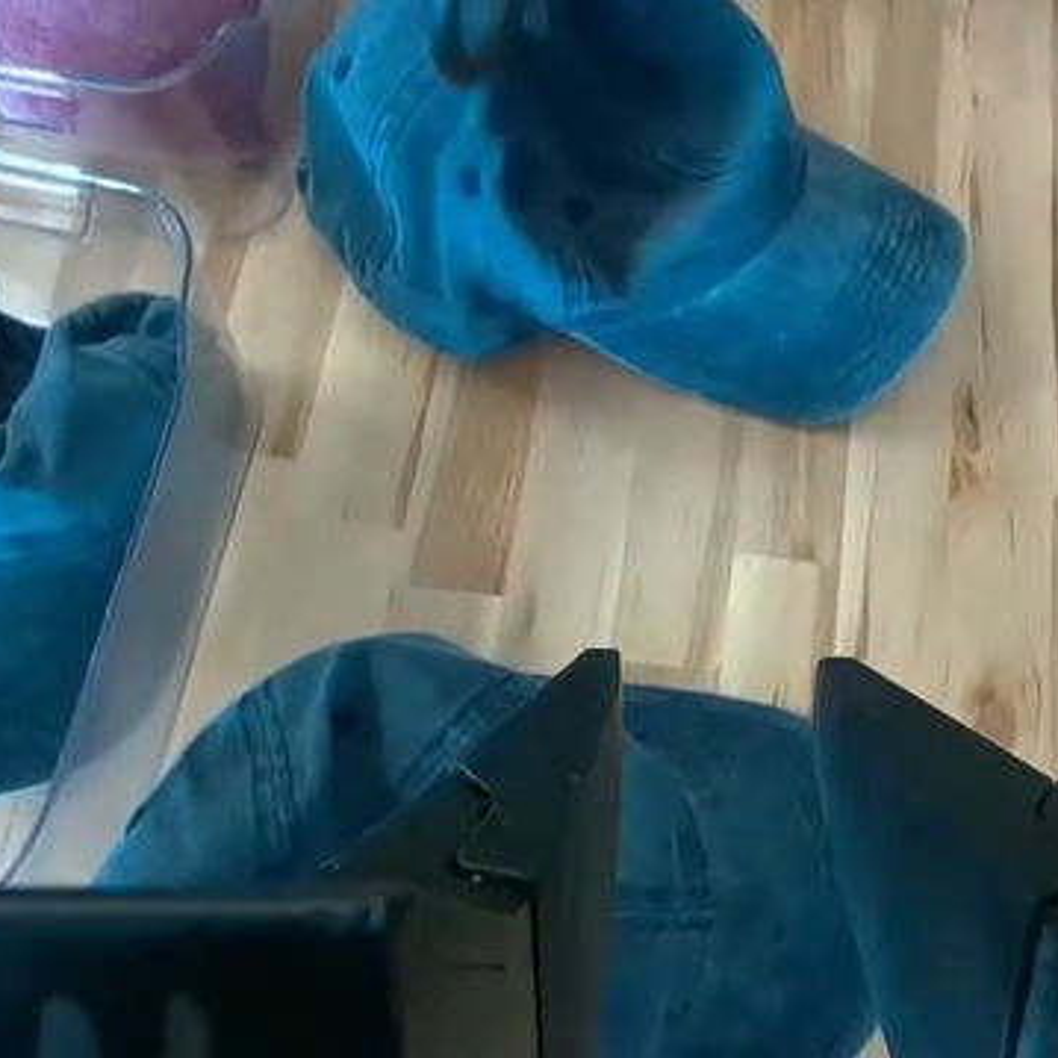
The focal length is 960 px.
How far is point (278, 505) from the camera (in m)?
0.385
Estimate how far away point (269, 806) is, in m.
0.285
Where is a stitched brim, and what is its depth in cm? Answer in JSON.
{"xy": [806, 334], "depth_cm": 38.0}
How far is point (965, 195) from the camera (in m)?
0.448
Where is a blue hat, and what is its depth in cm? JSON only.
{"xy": [576, 187], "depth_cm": 35.6}
